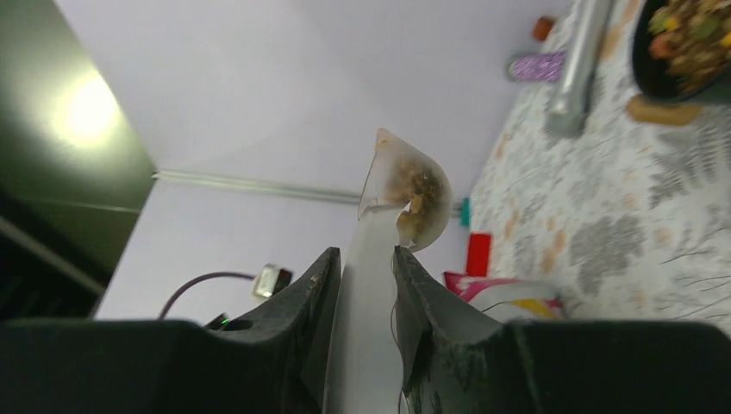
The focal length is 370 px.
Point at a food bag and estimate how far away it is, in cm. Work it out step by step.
Location: (407, 183)
Endpoints: (369, 171), (447, 222)
Apparent size = sqrt((447 - 369)^2 + (222 - 171)^2) = 93 px
Real size: about 5.0 cm
Depth = focal length * real size / apparent size = 370 * 5.0 / 93 = 19.9 cm
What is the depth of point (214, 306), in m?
0.939
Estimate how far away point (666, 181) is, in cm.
32.5
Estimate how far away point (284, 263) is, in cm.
101.2
